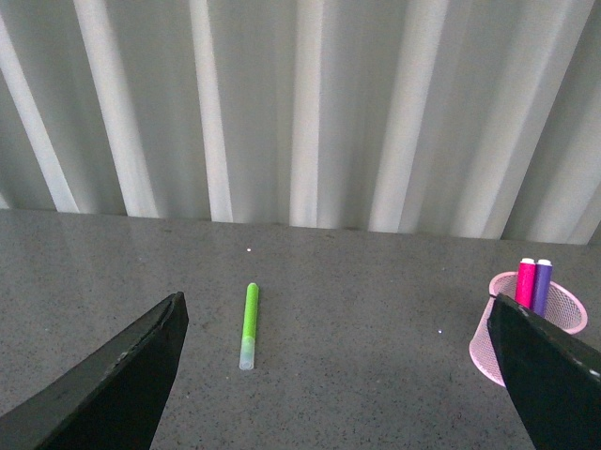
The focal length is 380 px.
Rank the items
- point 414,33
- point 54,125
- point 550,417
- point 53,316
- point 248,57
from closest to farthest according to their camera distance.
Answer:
point 550,417, point 53,316, point 414,33, point 248,57, point 54,125

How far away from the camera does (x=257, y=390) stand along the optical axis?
0.392m

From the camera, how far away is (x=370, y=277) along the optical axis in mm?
568

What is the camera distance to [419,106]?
55.0 centimetres

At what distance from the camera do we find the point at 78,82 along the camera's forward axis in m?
0.599

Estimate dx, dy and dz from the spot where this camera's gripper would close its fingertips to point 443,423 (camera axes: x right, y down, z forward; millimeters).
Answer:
(134, 171, 268)

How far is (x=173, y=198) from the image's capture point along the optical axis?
701 millimetres

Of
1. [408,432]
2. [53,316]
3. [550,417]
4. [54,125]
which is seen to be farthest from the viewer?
[54,125]

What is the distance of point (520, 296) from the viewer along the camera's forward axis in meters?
0.370

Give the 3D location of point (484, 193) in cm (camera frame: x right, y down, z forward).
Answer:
(31.6, -6.4, 64.1)

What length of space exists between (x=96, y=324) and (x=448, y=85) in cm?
58.4

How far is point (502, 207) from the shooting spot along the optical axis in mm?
651

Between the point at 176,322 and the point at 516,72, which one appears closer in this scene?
the point at 176,322

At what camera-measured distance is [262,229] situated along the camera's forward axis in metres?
0.684

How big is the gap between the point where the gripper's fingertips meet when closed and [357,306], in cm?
42.4

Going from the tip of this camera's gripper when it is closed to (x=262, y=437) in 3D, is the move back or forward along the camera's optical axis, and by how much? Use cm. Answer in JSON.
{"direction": "forward", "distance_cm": 24.8}

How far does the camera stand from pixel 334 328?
47.4 cm

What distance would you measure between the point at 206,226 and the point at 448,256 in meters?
0.427

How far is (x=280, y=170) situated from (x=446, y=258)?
320 mm

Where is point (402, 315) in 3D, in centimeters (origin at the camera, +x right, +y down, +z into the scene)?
(13.6, 11.4, 50.0)

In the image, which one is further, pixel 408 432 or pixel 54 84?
pixel 54 84

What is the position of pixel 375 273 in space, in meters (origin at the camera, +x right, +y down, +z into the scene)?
(0.115, 0.066, 0.578)

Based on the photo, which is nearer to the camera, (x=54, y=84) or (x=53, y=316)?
(x=53, y=316)

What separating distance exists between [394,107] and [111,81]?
1.400ft

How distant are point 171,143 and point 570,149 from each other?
26.22 inches

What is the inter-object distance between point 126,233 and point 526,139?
2.213 feet

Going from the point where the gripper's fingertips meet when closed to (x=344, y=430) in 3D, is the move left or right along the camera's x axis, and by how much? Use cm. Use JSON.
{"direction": "right", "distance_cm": 3.3}
